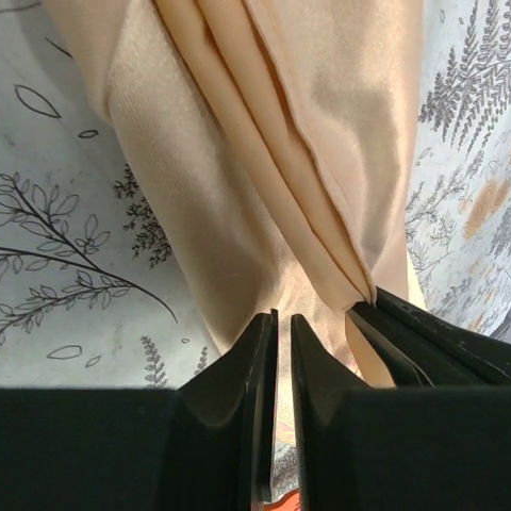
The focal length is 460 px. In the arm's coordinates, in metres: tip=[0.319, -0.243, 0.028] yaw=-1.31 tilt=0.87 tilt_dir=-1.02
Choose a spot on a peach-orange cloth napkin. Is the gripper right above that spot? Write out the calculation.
Peach-orange cloth napkin: at (252, 93)
Where the gripper would land: (260, 305)
Offset right in the picture ≈ 0.000 m
Offset up in the picture ≈ 0.070 m
Picture right, in the arm's axes = (cos(yaw), sin(yaw)) = (cos(-1.31), sin(-1.31)) = (0.258, -0.966)
Picture up, in the arm's axes = (-sin(yaw), cos(yaw)) = (0.966, 0.258)
Move = offset right · picture right + offset up · picture up = 0.000 · (0.258, -0.966) + 0.070 · (0.966, 0.258) = (0.068, 0.018) m
Target = tip + move = (0.319, -0.243) + (0.068, 0.018) = (0.387, -0.225) m
Distance to move = √(0.068² + 0.018²) = 0.070 m
Lined up (within 0.02 m)? 0.070 ≥ 0.02, so no
